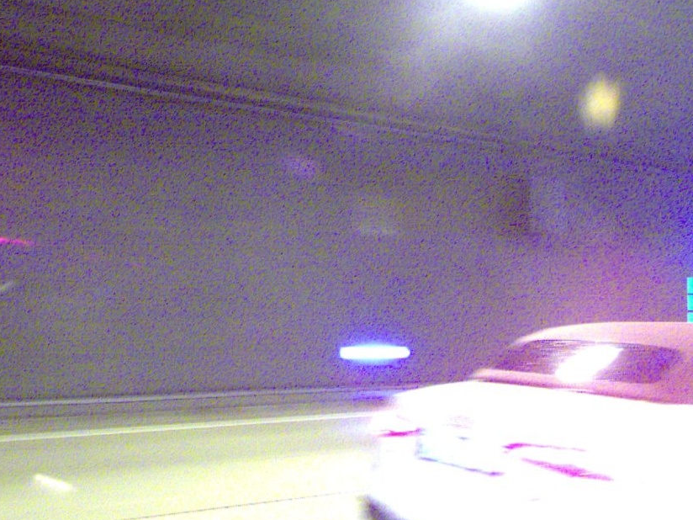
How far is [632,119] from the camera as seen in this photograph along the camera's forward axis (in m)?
16.7

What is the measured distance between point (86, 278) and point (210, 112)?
121 inches

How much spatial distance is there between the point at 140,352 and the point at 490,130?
7.84 m

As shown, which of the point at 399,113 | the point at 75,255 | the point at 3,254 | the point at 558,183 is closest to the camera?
the point at 3,254

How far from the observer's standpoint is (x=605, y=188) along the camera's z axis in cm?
1802

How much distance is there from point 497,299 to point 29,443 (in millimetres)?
10071

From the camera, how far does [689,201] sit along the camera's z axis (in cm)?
1962

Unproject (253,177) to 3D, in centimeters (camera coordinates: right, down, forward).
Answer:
(-142, -119, 1248)

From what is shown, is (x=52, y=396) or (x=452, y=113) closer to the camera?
(x=52, y=396)

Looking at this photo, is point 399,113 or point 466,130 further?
point 466,130

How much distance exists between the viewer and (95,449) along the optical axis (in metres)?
7.46

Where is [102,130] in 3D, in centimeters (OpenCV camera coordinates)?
(-329, -168, 1087)

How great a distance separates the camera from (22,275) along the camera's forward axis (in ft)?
33.0

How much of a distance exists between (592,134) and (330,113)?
6.01 m

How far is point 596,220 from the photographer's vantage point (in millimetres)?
17699

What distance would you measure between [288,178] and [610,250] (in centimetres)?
804

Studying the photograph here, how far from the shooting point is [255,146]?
12.5 m

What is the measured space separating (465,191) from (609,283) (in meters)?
4.32

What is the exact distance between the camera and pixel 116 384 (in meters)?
10.8

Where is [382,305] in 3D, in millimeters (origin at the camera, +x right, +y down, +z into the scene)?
(543, 733, 13974)

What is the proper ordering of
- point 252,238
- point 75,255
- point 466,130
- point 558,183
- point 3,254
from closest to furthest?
1. point 3,254
2. point 75,255
3. point 252,238
4. point 466,130
5. point 558,183

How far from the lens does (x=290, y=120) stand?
12912 millimetres
